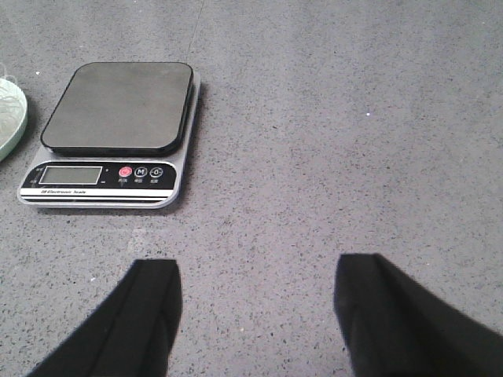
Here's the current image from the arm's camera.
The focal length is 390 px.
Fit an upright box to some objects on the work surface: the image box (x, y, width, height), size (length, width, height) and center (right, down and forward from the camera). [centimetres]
digital kitchen scale: [18, 63, 182, 145]; [19.0, 14.3, 3.8]; [-13.4, -5.7, 40.2] cm

